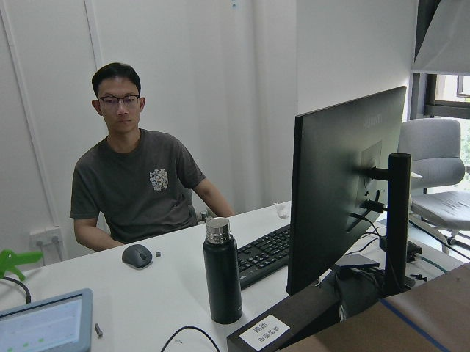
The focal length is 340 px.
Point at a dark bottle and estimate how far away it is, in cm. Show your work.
Pixel: (219, 246)
Edges: (216, 218), (228, 323)
Apparent size = √((228 − 216)² + (323 − 218)²) = 106 px
True size ≈ 22.9 cm
Distance from the camera = focal length × true size ÷ apparent size = 340 × 22.9 ÷ 106 = 73.5 cm
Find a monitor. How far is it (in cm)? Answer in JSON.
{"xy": [345, 139], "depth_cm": 59.9}
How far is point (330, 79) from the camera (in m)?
1.947
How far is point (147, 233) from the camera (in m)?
1.396
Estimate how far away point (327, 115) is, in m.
0.536
